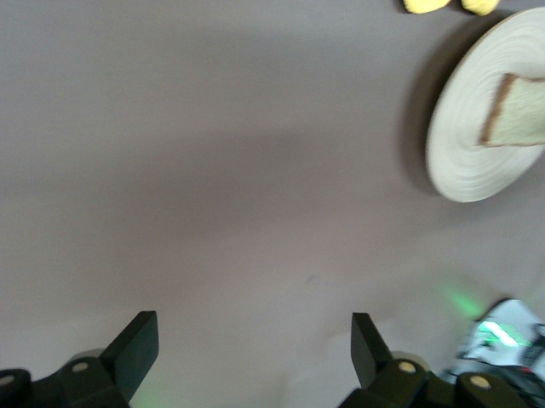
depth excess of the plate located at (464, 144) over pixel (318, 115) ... 4.5 in
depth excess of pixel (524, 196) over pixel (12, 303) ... 13.2 in
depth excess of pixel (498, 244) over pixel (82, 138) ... 17.3 in
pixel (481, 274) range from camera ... 32.1 in
